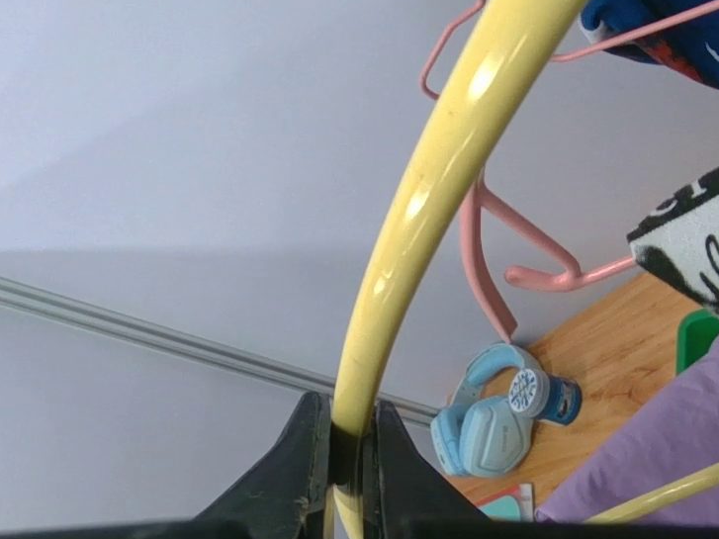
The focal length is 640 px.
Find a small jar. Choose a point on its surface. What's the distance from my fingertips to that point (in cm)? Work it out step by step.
Where the fingertips would meet: at (352, 403), depth ≈ 14.9 cm
Small jar: at (545, 398), depth ≈ 81.0 cm
Ahead = object depth - fingertip depth = 81.0 - 14.9 = 66.1 cm
Right of the fingertips ≈ 24.3 cm
Down from the fingertips ≈ 6.9 cm
Distance = √(ahead² + right² + down²) = √(66.1² + 24.3² + 6.9²) = 70.8 cm
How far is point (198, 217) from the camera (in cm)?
80.3
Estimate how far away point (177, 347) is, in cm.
106.0
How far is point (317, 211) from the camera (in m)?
0.771
